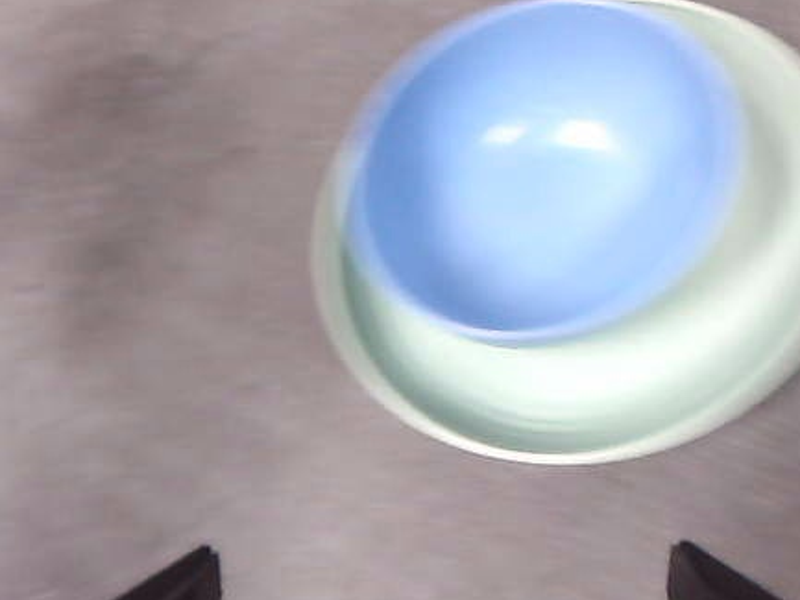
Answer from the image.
- the blue bowl at x=544, y=161 ↔ the green plate at x=762, y=320 distance: 4.6 inches
- the blue bowl width estimate: 5.4 inches
- greater camera distance (the blue bowl, the green plate): The blue bowl
